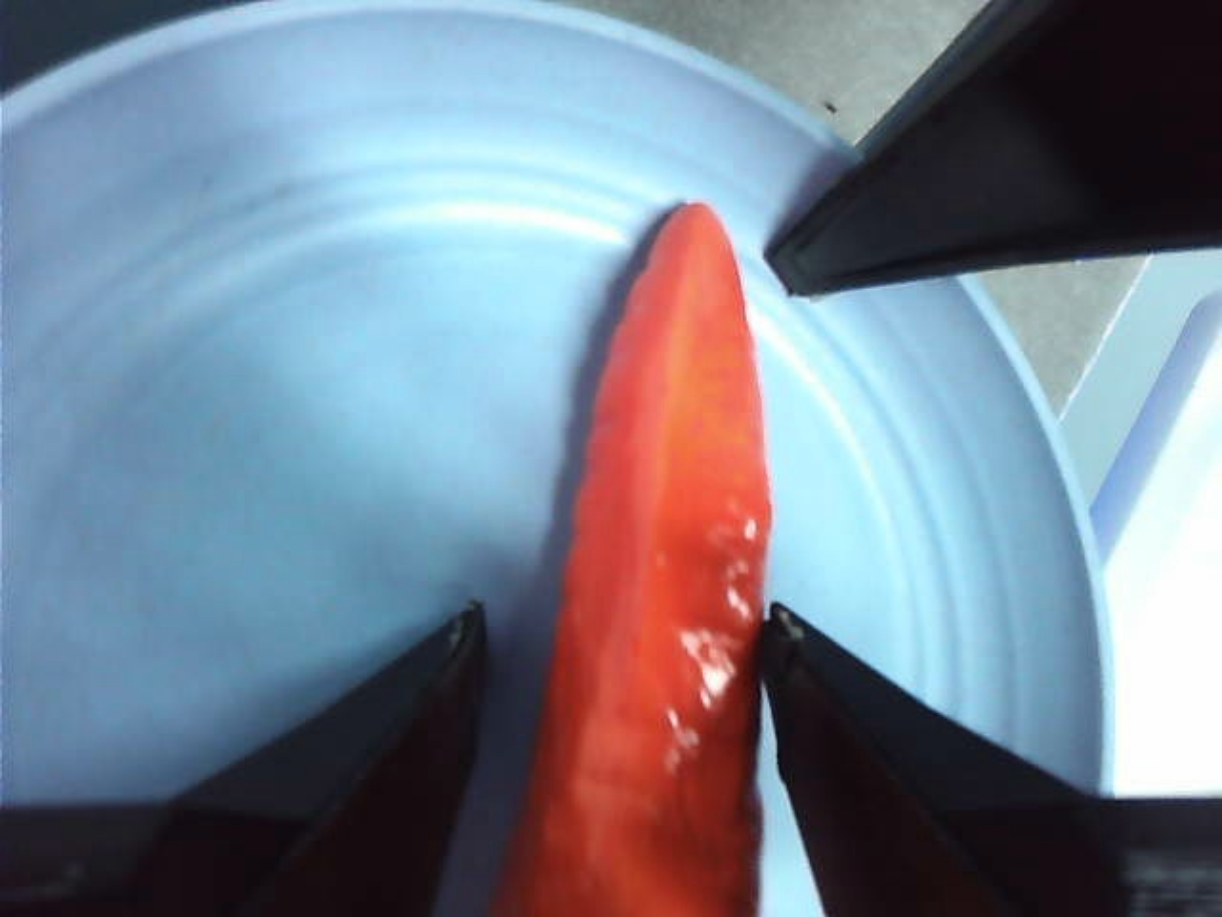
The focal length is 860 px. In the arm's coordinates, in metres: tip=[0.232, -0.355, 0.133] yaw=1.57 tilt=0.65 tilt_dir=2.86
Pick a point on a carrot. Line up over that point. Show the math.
Carrot: at (659, 629)
Going straight down, the gripper lands at: (632, 668)
Offset right in the image ≈ 0.002 m
Offset up in the image ≈ 0.005 m
Image right, in the arm's axes = (cos(yaw), sin(yaw)) = (cos(1.57), sin(1.57)) = (0.001, 1.000)
Image up, in the arm's axes = (-sin(yaw), cos(yaw)) = (-1.000, 0.001)
Move = offset right · image right + offset up · image up = 0.002 · (0.001, 1.000) + 0.005 · (-1.000, 0.001) = (-0.005, 0.002) m
Goal = tip + move = (0.232, -0.355) + (-0.005, 0.002) = (0.227, -0.353) m
Length of the move = √((-0.005)² + 0.002²) = 0.005 m
Already lined up (within 0.02 m)? 0.005 < 0.02, so yes
